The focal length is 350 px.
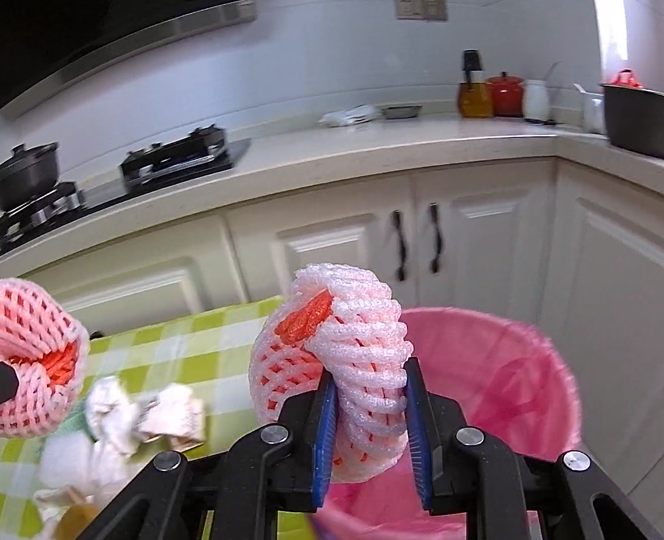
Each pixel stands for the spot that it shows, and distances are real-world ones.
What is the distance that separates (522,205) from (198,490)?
0.67 metres

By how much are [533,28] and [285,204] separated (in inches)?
33.97

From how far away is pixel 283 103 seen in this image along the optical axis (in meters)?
0.95

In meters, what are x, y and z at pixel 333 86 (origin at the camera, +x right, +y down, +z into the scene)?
(-0.007, -0.549, 0.949)

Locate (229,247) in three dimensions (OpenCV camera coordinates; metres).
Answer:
(-0.160, -0.036, 0.531)

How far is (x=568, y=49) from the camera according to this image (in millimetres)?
590

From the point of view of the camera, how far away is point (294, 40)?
0.87 metres

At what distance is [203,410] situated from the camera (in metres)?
0.36

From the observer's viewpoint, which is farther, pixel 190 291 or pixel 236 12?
pixel 236 12

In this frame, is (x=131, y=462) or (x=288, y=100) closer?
(x=131, y=462)

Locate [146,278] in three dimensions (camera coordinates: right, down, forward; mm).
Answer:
(-312, 11, 528)

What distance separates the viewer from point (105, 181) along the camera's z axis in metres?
0.94

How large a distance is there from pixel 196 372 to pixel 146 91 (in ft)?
2.93

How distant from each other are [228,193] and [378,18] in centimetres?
82.0

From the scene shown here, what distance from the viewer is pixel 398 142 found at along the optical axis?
49.4 centimetres

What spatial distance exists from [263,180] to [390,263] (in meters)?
0.26

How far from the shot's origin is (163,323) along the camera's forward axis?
536 mm

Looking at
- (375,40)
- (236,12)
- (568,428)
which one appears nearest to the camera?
(568,428)

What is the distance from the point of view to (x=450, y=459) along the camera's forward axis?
7.0 centimetres

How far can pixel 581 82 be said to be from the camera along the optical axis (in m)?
0.59

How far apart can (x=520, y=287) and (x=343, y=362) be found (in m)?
0.70

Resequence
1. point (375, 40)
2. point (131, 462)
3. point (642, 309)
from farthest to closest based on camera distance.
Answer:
point (375, 40) → point (642, 309) → point (131, 462)

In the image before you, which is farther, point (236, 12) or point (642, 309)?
point (236, 12)
